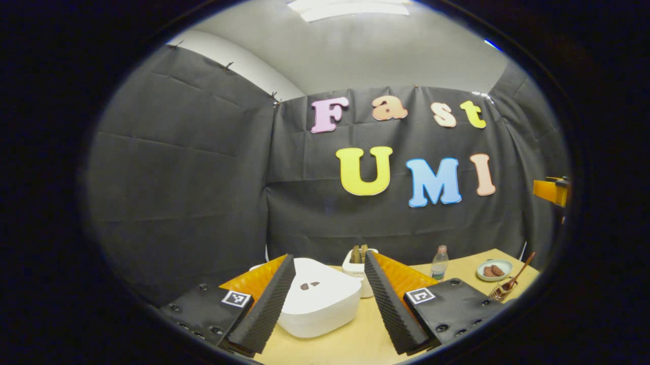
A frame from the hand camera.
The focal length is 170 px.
point (312,240) camera range	0.95 meters
point (250,84) camera range	0.98 meters
point (274,249) camera range	1.01 meters
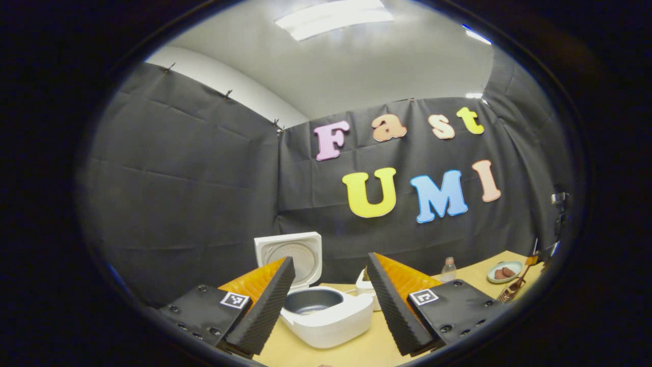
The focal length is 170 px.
point (322,165) camera range	1.19 meters
point (189,202) camera range	0.62 meters
point (337,146) camera range	1.19 meters
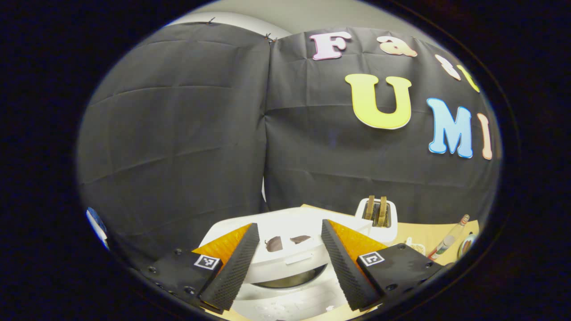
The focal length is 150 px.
point (185,128) camera range	0.56 meters
point (334,211) camera range	0.73 meters
point (343,91) camera range	0.60 meters
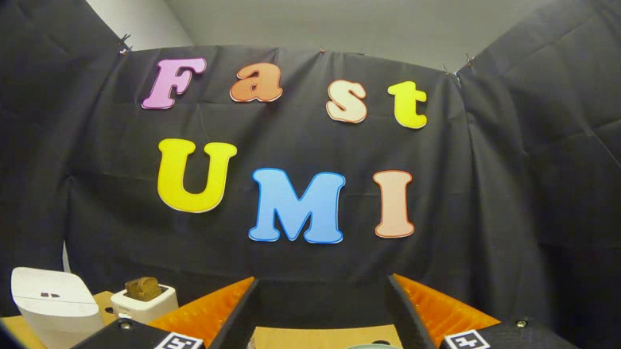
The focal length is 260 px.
point (329,174) camera range	0.99 meters
point (209,21) camera range	2.19 meters
point (321,79) camera range	1.16 meters
